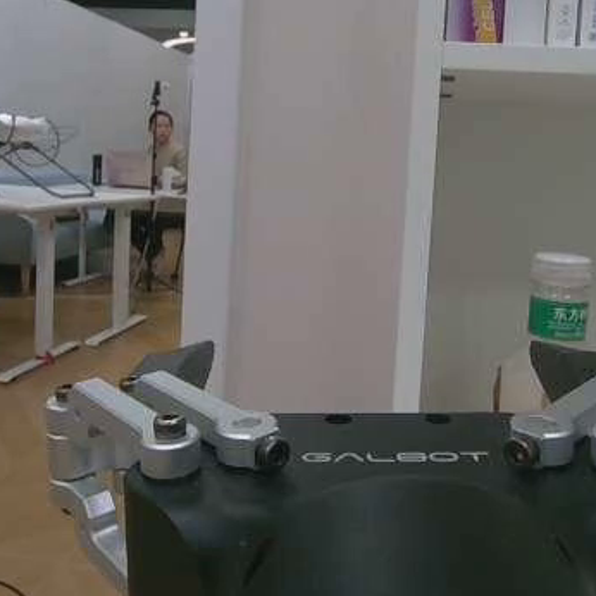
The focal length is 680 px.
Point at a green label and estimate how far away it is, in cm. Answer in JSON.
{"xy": [552, 319], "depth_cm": 46.7}
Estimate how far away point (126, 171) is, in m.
4.514
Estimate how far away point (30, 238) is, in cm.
425.2
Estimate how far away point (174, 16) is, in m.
6.495
